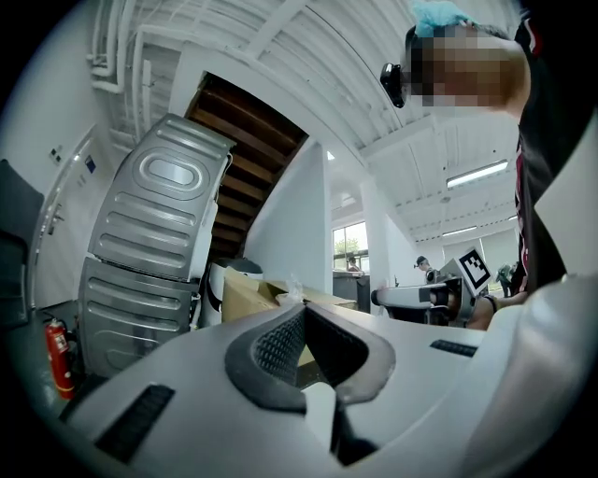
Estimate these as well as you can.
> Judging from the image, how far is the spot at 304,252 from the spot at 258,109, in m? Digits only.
1.53
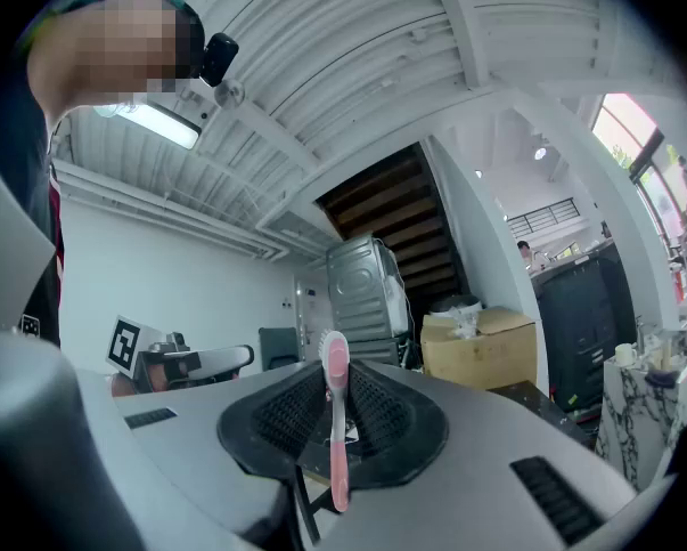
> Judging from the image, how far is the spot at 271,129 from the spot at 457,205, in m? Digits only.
1.82
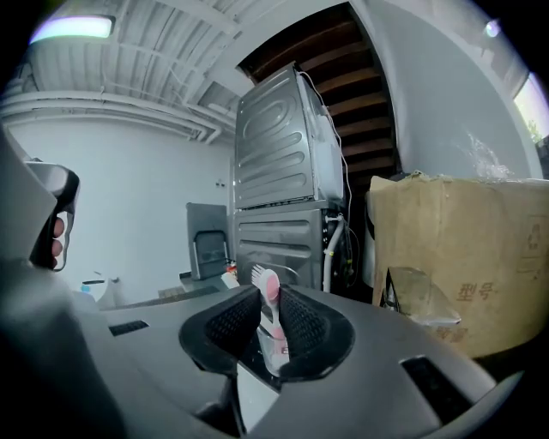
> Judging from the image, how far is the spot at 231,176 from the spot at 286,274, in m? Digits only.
2.22
